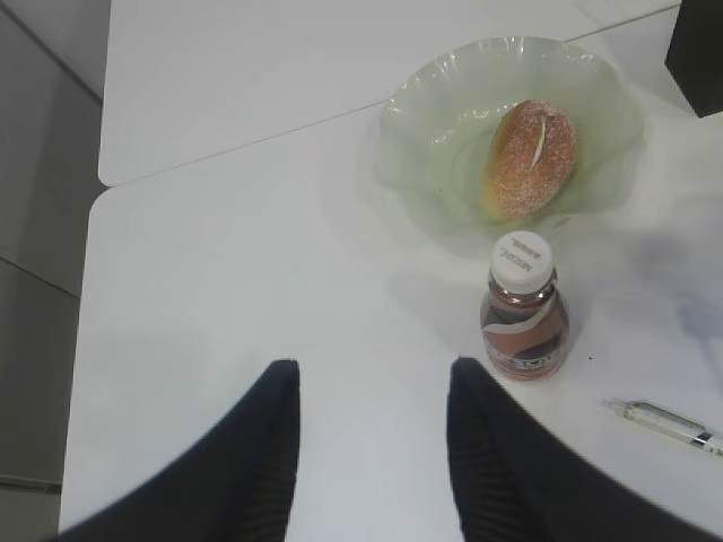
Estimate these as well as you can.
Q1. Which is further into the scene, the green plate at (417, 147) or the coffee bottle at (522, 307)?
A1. the green plate

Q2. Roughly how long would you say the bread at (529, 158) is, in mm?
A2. approx. 101 mm

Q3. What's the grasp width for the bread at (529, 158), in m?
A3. approx. 0.065 m

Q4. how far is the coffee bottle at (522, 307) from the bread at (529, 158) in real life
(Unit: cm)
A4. approx. 17.0 cm

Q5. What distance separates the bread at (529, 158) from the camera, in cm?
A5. approx. 44.0 cm

